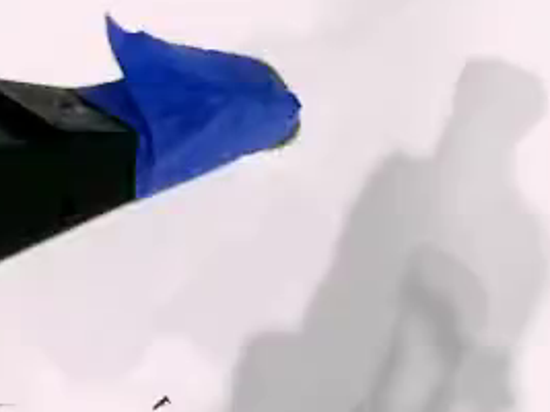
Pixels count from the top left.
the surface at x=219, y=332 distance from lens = 17.6 centimetres
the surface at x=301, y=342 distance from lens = 16.5 centimetres
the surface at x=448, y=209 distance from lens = 14.8 centimetres
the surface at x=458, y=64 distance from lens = 14.8 centimetres
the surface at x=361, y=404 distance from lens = 15.5 centimetres
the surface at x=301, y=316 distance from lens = 16.5 centimetres
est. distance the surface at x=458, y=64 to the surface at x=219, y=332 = 7.5 centimetres
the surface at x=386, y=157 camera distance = 15.6 centimetres
